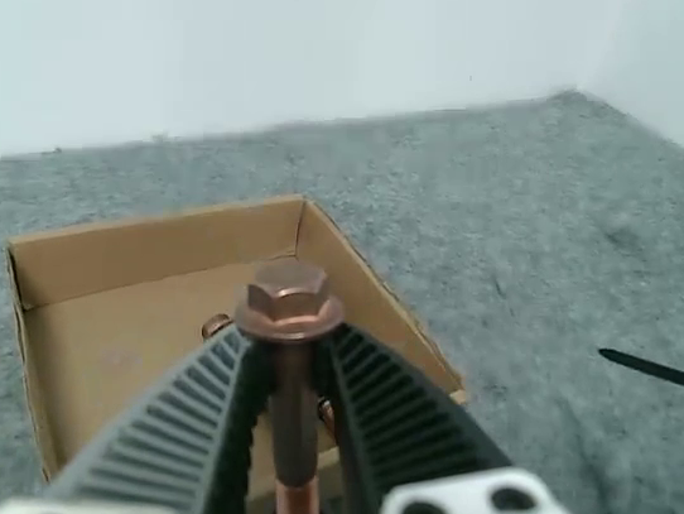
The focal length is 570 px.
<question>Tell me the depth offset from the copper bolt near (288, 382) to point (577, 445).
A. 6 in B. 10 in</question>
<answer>A</answer>
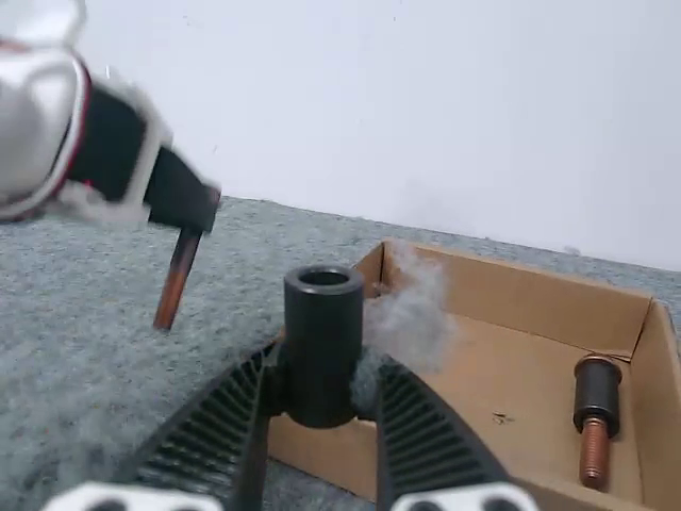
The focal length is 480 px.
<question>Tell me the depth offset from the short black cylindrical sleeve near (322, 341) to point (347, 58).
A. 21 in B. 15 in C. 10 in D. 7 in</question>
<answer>B</answer>
